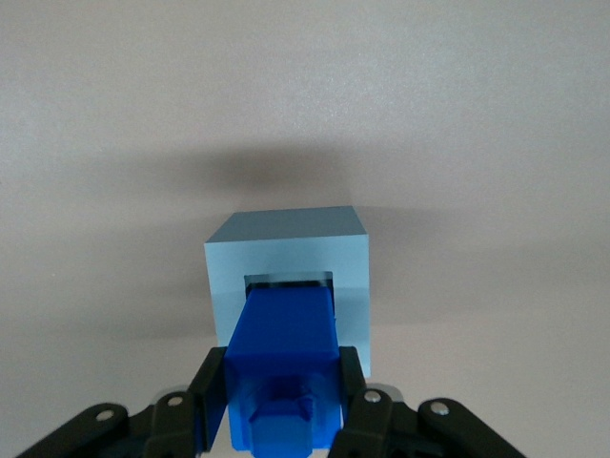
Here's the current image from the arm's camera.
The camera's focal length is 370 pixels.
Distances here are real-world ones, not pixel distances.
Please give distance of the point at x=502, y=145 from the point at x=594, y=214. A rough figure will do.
The real-world distance between the point at x=502, y=145 and the point at x=594, y=214 is approximately 9 cm.
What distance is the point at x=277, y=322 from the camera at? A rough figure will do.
The point at x=277, y=322 has a depth from the camera of 17 cm.
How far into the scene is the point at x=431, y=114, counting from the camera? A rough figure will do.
Along the camera's viewing axis, the point at x=431, y=114 is 26 cm out.
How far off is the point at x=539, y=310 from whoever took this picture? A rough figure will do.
From the viewpoint of this photo, the point at x=539, y=310 is 30 cm away.
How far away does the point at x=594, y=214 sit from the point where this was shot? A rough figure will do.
From the viewpoint of this photo, the point at x=594, y=214 is 28 cm away.
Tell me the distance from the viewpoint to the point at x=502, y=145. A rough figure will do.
The point at x=502, y=145 is at a depth of 26 cm.
